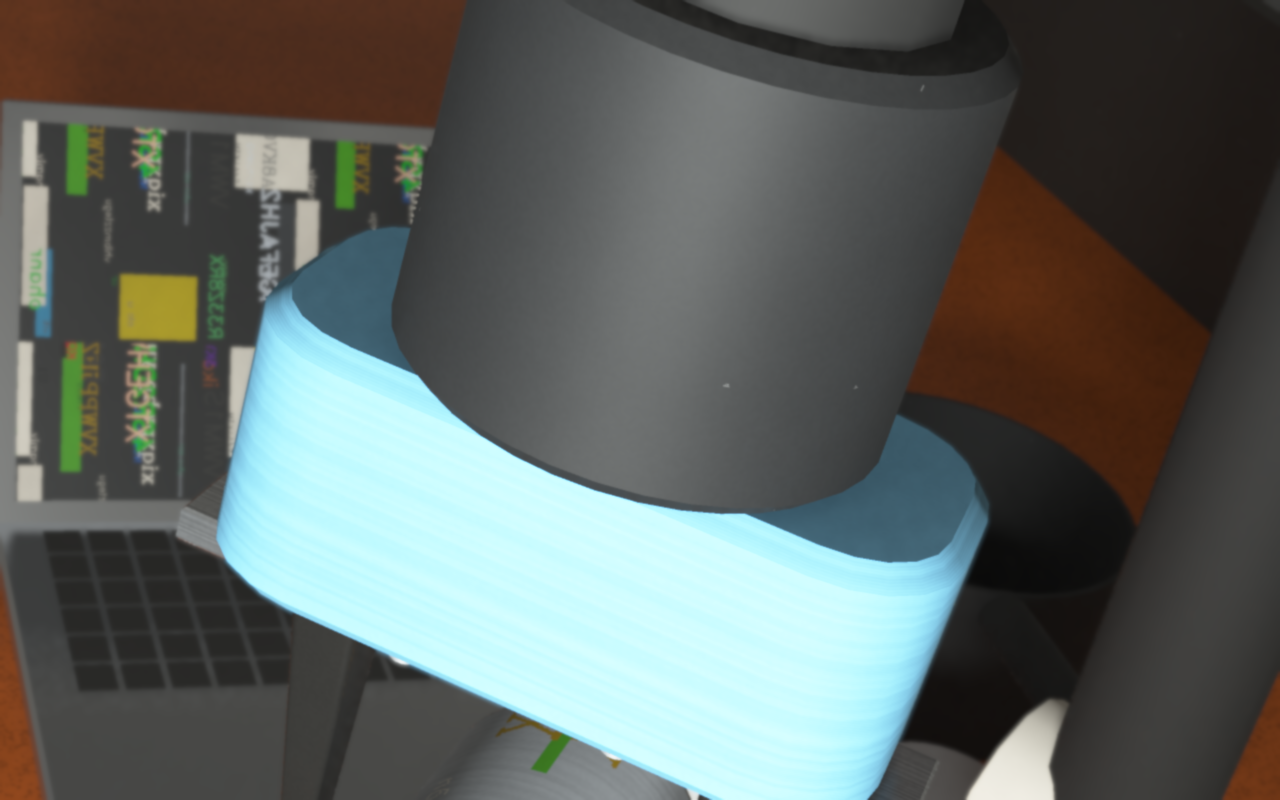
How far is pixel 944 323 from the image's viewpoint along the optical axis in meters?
1.435

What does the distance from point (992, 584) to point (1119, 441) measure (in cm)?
22.4

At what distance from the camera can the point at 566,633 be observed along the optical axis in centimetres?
31.6

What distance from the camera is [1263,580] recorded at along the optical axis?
629mm

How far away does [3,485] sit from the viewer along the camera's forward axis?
1.011 meters

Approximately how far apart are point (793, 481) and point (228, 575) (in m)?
0.747

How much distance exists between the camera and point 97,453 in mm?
1026

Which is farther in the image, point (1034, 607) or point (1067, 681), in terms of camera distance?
point (1034, 607)

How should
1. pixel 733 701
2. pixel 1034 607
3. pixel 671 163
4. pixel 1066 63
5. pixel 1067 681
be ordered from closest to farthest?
1. pixel 671 163
2. pixel 733 701
3. pixel 1067 681
4. pixel 1034 607
5. pixel 1066 63

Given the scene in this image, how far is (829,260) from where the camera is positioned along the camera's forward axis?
282 millimetres

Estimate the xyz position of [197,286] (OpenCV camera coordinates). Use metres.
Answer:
(-0.201, -0.052, 1.042)

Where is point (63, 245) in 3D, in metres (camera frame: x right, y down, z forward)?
(-0.255, -0.068, 1.017)

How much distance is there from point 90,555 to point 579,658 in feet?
2.388

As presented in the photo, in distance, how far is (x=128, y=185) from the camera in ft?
3.372

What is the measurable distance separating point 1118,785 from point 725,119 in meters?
0.449

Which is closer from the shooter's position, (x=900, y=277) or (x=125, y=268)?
(x=900, y=277)

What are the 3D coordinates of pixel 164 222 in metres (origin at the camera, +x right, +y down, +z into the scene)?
(-0.214, -0.080, 1.035)

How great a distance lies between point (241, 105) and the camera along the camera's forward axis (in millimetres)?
1469

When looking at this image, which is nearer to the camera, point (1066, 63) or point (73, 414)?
point (73, 414)

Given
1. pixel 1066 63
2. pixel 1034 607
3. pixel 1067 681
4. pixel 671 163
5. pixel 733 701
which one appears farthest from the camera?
pixel 1066 63

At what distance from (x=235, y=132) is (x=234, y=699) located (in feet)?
0.874

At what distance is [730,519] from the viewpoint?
303 millimetres

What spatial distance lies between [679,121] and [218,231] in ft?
2.622
